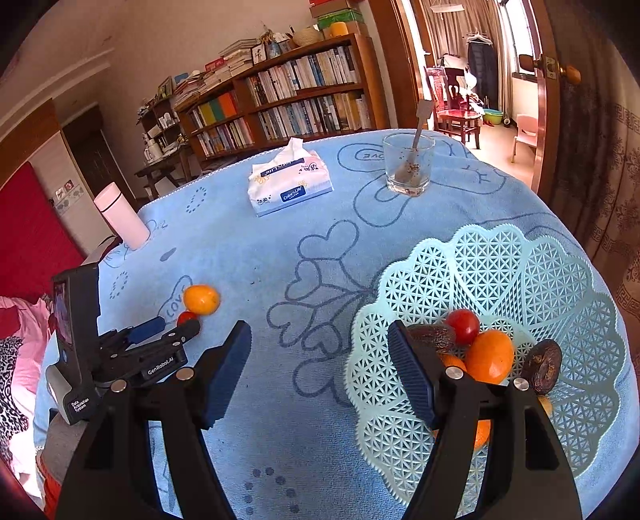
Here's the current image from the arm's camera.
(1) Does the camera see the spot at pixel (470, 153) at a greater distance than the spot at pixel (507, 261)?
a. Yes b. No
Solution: a. Yes
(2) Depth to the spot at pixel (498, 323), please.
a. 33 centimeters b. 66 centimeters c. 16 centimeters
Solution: c. 16 centimeters
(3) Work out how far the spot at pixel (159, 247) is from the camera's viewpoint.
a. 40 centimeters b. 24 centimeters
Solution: a. 40 centimeters
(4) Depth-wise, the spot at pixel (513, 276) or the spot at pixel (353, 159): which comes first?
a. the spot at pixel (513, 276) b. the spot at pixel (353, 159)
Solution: a. the spot at pixel (513, 276)
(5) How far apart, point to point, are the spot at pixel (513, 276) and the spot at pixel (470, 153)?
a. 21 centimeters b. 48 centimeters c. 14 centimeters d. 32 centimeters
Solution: d. 32 centimeters
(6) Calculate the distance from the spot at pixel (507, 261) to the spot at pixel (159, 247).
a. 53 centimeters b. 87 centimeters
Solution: a. 53 centimeters
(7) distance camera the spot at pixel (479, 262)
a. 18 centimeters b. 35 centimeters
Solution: a. 18 centimeters
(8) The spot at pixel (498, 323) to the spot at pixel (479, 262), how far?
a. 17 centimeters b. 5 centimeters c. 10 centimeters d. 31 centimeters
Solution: b. 5 centimeters
